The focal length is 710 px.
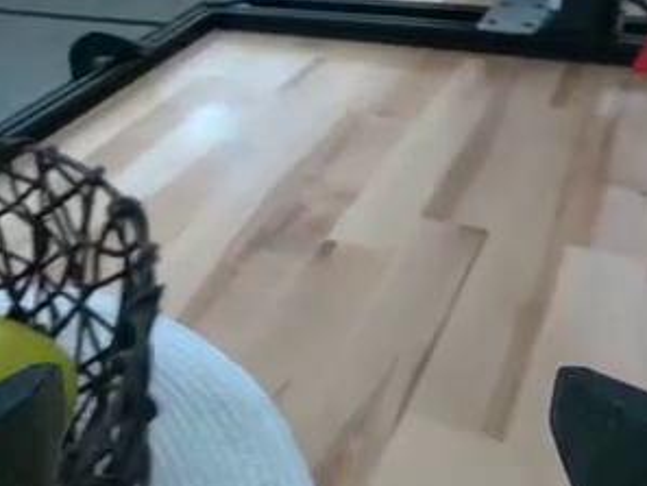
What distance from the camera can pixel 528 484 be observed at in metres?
0.30

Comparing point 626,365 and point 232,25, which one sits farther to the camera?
point 232,25

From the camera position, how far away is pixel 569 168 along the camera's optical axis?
1.713ft

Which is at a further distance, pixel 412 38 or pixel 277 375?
pixel 412 38

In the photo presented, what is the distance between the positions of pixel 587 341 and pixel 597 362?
0.054ft

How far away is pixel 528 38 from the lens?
66.0 centimetres

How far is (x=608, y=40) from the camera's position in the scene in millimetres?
637

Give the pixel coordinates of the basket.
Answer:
(68, 310)

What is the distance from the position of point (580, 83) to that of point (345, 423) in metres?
0.44

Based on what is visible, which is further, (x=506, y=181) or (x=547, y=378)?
(x=506, y=181)

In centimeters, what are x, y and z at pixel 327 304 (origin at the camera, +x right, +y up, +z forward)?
(0.1, -3.5, 40.1)

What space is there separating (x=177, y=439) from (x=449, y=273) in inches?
7.49

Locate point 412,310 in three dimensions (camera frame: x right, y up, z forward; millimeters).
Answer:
(48, -38, 396)

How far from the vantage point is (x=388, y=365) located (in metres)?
0.36

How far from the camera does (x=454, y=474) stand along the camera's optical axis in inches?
12.12

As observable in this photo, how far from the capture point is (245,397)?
0.34m

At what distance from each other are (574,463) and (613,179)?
1.452 ft

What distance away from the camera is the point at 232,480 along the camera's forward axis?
0.30 m
